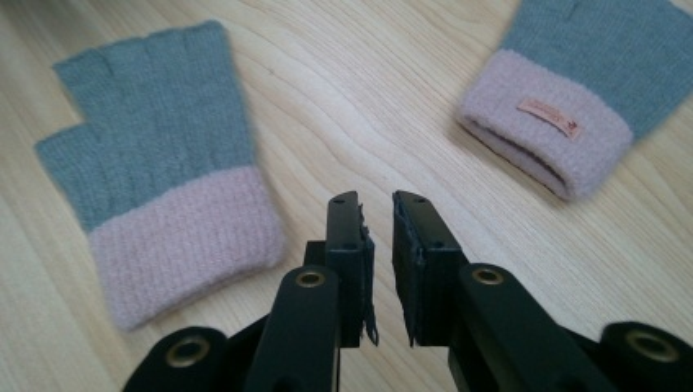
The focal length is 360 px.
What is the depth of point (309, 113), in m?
0.200
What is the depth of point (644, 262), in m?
0.178
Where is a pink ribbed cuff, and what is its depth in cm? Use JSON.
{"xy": [571, 162], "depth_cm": 17.7}
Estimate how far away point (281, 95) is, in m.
0.203
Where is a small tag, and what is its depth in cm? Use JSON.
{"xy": [533, 106], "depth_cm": 18.7}
